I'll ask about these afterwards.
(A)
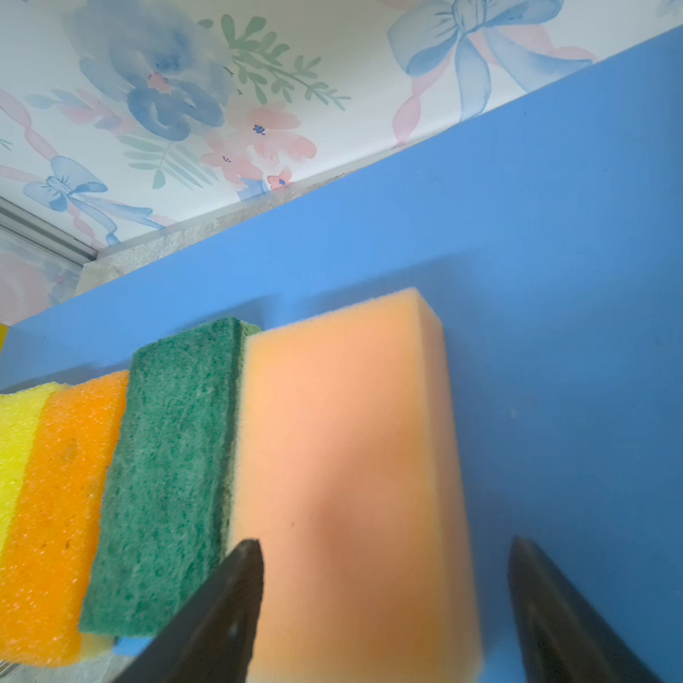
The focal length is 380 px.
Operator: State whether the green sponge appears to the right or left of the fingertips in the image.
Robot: left
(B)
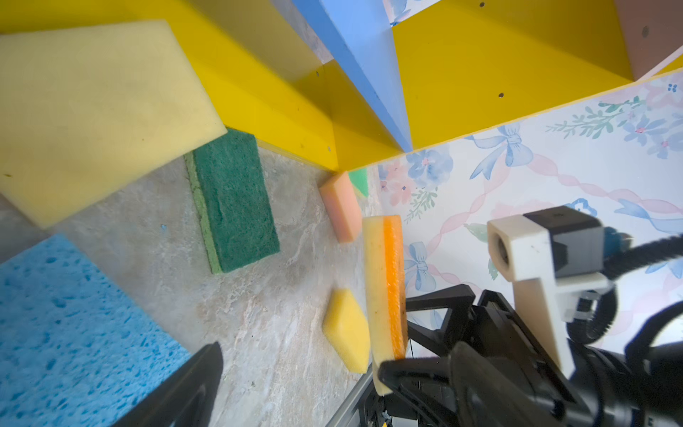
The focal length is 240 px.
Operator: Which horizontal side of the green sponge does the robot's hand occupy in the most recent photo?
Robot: right
